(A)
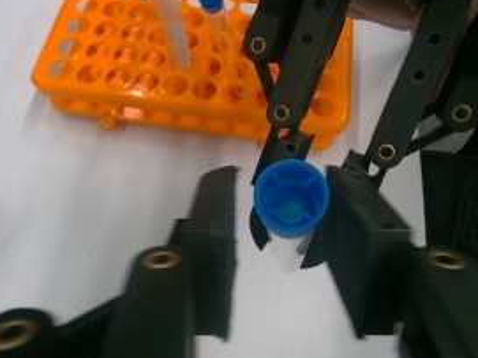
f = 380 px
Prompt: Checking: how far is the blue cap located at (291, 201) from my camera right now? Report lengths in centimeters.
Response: Roughly 11 centimeters from the viewpoint.

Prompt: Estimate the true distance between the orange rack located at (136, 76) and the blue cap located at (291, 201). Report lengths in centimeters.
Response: Straight line: 22 centimeters.

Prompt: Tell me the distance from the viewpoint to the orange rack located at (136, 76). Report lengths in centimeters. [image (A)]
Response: Maybe 29 centimeters.

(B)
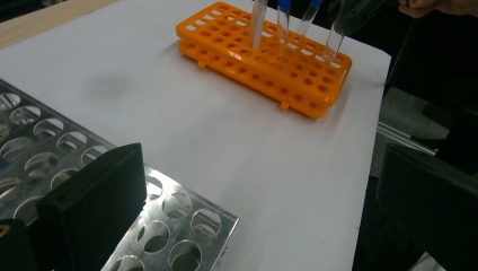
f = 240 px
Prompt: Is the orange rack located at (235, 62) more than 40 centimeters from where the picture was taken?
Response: nope

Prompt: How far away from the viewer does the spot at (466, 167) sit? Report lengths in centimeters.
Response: About 42 centimeters from the camera.

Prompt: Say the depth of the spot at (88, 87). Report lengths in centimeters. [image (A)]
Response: 28 centimeters, roughly.

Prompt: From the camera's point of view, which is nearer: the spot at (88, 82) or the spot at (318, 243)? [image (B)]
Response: That's the spot at (318, 243).

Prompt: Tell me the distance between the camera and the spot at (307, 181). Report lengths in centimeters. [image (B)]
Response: Depth: 28 centimeters.

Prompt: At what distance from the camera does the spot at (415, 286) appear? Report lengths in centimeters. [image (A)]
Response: The depth is 7 centimeters.

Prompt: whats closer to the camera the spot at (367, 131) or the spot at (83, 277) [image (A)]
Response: Pretty sure it's the spot at (83, 277).

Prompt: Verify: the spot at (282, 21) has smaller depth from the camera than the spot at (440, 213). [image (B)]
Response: nope

